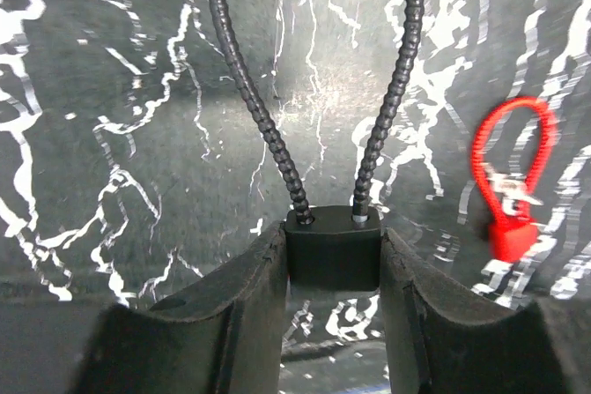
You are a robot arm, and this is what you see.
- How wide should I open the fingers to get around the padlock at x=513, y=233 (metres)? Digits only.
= 0.038
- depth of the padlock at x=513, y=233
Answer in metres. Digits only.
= 0.303
